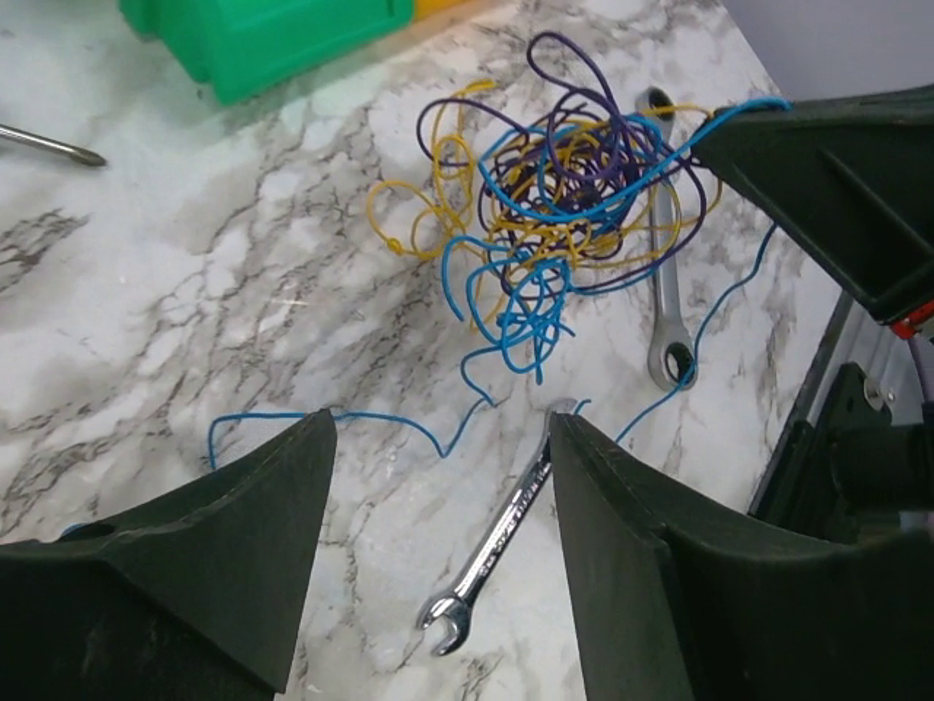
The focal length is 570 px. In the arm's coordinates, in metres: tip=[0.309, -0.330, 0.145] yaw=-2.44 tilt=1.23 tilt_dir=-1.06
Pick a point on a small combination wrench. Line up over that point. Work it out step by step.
Small combination wrench: pixel (453, 605)
Going straight down, the gripper lands at: (319, 474)
Offset right in the image ≈ 0.067 m
Offset up in the image ≈ -0.057 m
Image right, in the arm's axes = (cos(yaw), sin(yaw)) = (cos(-2.44), sin(-2.44)) = (-0.764, -0.645)
Image up, in the arm's axes = (-sin(yaw), cos(yaw)) = (0.645, -0.764)
Move = offset right × image right + offset up × image up = 0.067 × (-0.764, -0.645) + (-0.057) × (0.645, -0.764) = (-0.088, 0.000) m
New position = tip + move = (0.309, -0.330) + (-0.088, 0.000) = (0.221, -0.330) m
Length of the move = √((-0.088)² + 0.000²) = 0.088 m
Lined up before moving (within 0.02 m)? 0.088 ≥ 0.02, so no
